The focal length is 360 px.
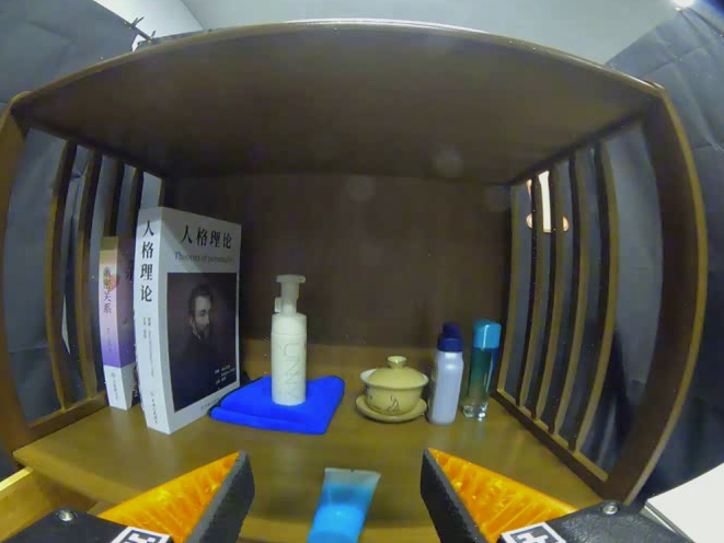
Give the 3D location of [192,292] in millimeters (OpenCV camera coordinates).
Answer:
(-185, 24, 362)

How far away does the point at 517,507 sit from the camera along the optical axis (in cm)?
8.2

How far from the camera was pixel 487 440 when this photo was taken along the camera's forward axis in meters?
0.34

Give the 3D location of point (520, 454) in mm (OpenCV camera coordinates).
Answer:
(171, 211, 300)

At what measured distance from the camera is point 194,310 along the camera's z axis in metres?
0.36

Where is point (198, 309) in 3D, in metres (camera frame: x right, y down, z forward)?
(-0.184, 0.046, 0.374)

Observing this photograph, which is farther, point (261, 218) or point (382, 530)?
point (261, 218)

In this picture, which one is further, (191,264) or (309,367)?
(309,367)

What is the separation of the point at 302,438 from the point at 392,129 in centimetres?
38.6

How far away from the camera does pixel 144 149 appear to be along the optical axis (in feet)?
1.18

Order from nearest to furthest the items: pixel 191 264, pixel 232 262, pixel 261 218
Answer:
pixel 191 264 → pixel 232 262 → pixel 261 218

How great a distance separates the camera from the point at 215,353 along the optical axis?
0.40 m

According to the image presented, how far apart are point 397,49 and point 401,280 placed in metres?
0.38

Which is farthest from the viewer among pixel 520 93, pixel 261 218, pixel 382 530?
pixel 261 218

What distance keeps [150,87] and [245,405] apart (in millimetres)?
391

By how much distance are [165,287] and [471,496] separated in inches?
13.00

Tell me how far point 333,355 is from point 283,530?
34.5 cm

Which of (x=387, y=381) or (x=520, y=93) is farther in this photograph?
(x=387, y=381)

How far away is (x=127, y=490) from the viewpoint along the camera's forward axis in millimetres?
186

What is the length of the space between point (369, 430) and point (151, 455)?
0.785 ft

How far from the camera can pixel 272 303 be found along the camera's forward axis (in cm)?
52.0

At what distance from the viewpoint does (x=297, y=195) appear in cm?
52.8

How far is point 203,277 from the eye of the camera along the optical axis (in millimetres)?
383
